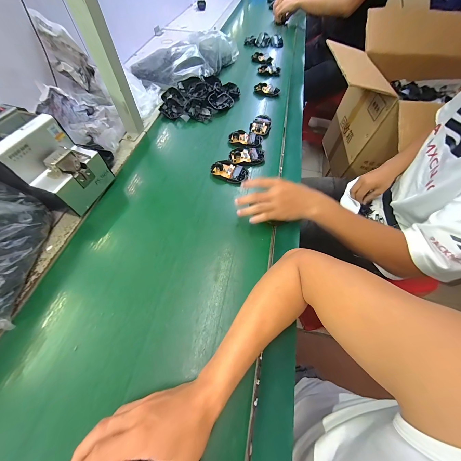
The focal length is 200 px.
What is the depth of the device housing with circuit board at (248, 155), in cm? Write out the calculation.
Edge pixels: (228, 156), (264, 156)
True size ~ 9.5 cm
Size in the image = 264 - 228 = 36 px
Distance from the camera = focal length * true size / size in the image = 200 * 9.5 / 36 = 52.8 cm
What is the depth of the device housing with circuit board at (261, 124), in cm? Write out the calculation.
Edge pixels: (264, 114), (257, 134)
True size ~ 6.4 cm
Size in the image = sqrt((264 - 257)**2 + (134 - 114)**2) = 21 px
Distance from the camera = focal length * true size / size in the image = 200 * 6.4 / 21 = 61.0 cm
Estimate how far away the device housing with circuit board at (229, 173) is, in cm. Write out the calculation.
Edge pixels: (210, 166), (248, 177)
True size ~ 9.7 cm
Size in the image = sqrt((248 - 210)**2 + (177 - 166)**2) = 40 px
Distance from the camera = focal length * true size / size in the image = 200 * 9.7 / 40 = 48.5 cm
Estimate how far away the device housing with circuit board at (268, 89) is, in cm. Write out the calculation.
Edge pixels: (254, 87), (279, 92)
True size ~ 9.4 cm
Size in the image = sqrt((279 - 254)**2 + (92 - 87)**2) = 25 px
Distance from the camera = focal length * true size / size in the image = 200 * 9.4 / 25 = 75.2 cm
